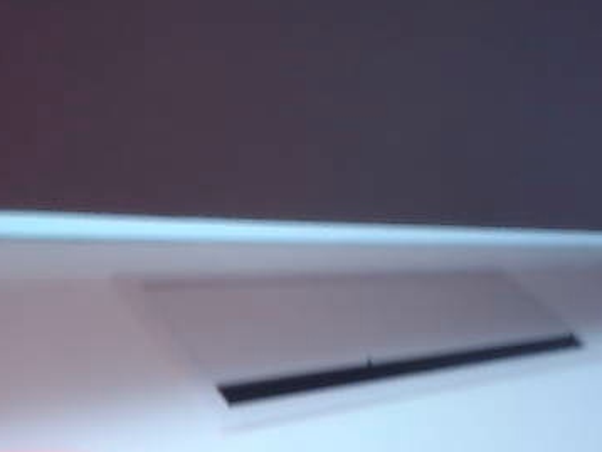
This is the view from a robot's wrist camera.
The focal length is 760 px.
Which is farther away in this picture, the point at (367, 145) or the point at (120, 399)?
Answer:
The point at (367, 145).
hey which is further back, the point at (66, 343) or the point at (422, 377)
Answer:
The point at (422, 377).
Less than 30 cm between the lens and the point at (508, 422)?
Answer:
No.
